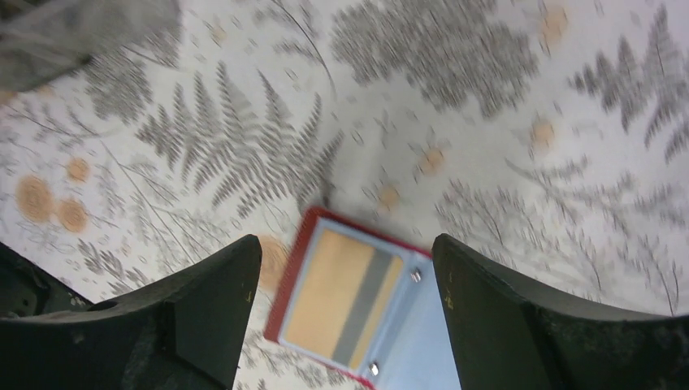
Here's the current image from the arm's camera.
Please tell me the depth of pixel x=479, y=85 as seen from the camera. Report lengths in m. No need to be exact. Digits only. 0.20
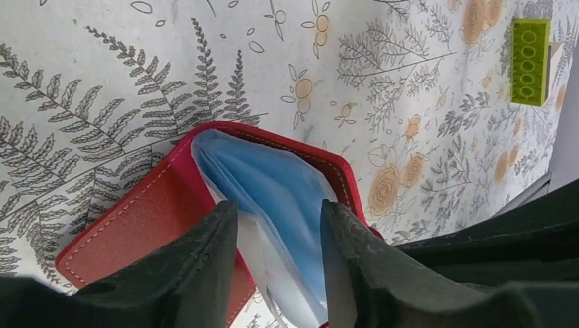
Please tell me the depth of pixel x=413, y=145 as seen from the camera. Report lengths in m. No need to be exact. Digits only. 0.34
